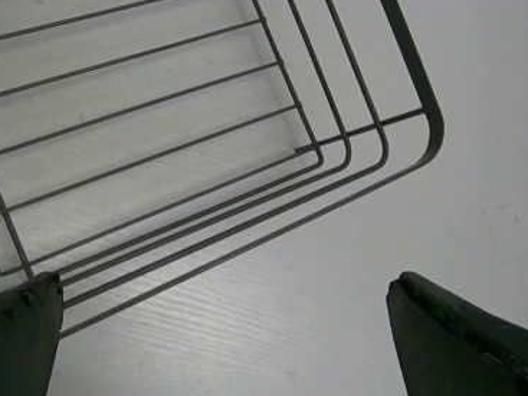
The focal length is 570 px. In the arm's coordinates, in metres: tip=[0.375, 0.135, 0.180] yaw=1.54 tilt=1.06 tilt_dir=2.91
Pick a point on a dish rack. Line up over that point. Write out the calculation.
Dish rack: pixel (98, 82)
Going straight down, the gripper lands at: (114, 294)
Offset right in the picture ≈ -0.014 m
Offset up in the picture ≈ 0.124 m
Picture right, in the arm's axes = (cos(yaw), sin(yaw)) = (cos(1.54), sin(1.54)) = (0.031, 1.000)
Picture up, in the arm's axes = (-sin(yaw), cos(yaw)) = (-1.000, 0.031)
Move = offset right · picture right + offset up · picture up = -0.014 · (0.031, 1.000) + 0.124 · (-1.000, 0.031) = (-0.124, -0.010) m
Target = tip + move = (0.375, 0.135) + (-0.124, -0.010) = (0.251, 0.125) m
Distance to move = √((-0.124)² + (-0.010)²) = 0.124 m
Lined up before the move (within 0.02 m)? 0.124 ≥ 0.02, so no
